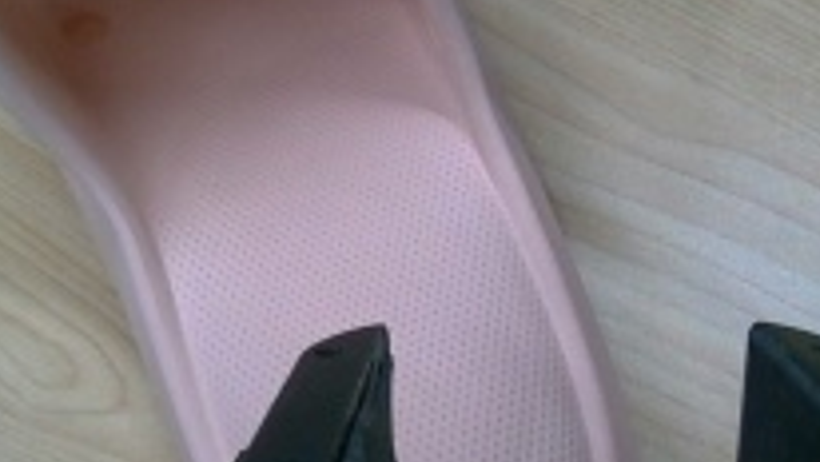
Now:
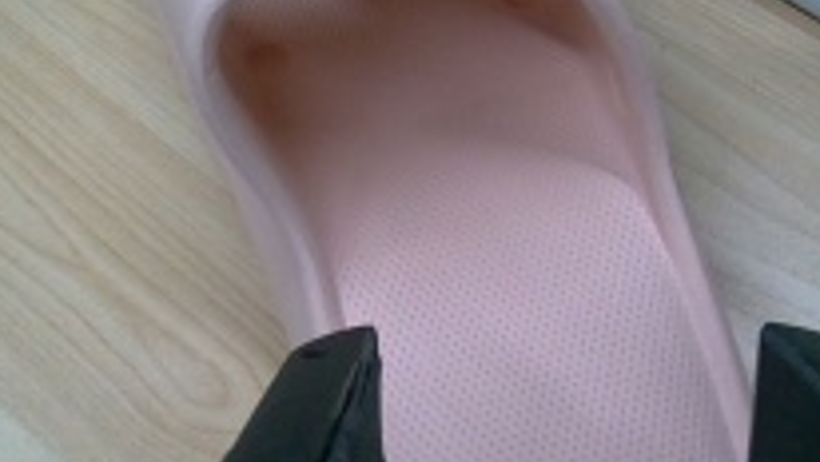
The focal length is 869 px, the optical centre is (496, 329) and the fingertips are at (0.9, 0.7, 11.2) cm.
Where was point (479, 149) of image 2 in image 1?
[300, 99]
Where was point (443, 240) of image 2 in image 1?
[267, 194]
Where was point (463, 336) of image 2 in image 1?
[292, 287]
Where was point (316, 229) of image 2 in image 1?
[130, 191]
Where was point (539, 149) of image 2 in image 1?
[362, 95]
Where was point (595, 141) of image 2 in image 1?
[417, 82]
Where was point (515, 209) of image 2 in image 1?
[339, 156]
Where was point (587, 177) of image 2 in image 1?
[411, 119]
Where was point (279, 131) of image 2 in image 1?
[89, 95]
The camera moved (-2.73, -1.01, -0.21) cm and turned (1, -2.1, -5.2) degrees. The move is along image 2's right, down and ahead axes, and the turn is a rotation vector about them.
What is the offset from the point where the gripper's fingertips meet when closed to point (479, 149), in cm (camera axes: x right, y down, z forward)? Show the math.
Match in image 1: (300, 99)
Lens distortion: small
With the camera's turn undone = (300, 99) rotated by (-1, 2.1, 5.2) degrees = (355, 102)
Parallax in x = 355 − 479 = -124 px
Pixels from centre = 355 − 496 = -141 px
Depth = (focal length × move right − pixels from centre × move ahead) ÷ parallax = (869 × (-2.73) − (-141) × (-0.21)) ÷ (-124) = (-2372.37 − 29.61) ÷ (-124) = -2401.98 ÷ (-124) = 19.4 cm
Right of the camera = (x − centre x) × depth ÷ focal length = (479 − 496) × 19.4 ÷ 869 = -0.4 cm
Down from the camera = (y − centre y) × depth ÷ focal length = (149 − 329) × 19.4 ÷ 869 = -4.0 cm
Offset = (right, down, depth) − fingertips = (-0.4, -4.0, 19.4) − (0.9, 0.7, 11.2) = (-1.3, -4.7, 8.2) cm
Would the fingertips close on that exact spot? no
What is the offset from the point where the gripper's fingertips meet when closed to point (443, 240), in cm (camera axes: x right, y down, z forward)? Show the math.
Match in image 1: (267, 194)
Lens distortion: small
With the camera's turn undone = (267, 194) rotated by (-1, 2.1, 5.2) degrees = (314, 192)
Parallax in x = 314 − 443 = -129 px
Pixels from centre = 314 − 496 = -182 px
Depth = (focal length × move right − pixels from centre × move ahead) ÷ parallax = (869 × (-2.73) − (-182) × (-0.21)) ÷ (-129) = (-2372.37 − 38.22) ÷ (-129) = -2410.59 ÷ (-129) = 18.7 cm
Right of the camera = (x − centre x) × depth ÷ focal length = (443 − 496) × 18.7 ÷ 869 = -1.1 cm
Down from the camera = (y − centre y) × depth ÷ focal length = (240 − 329) × 18.7 ÷ 869 = -1.9 cm
Offset = (right, down, depth) − fingertips = (-1.1, -1.9, 18.7) − (0.9, 0.7, 11.2) = (-2.0, -2.6, 7.5) cm
Would the fingertips close on that exact spot? no
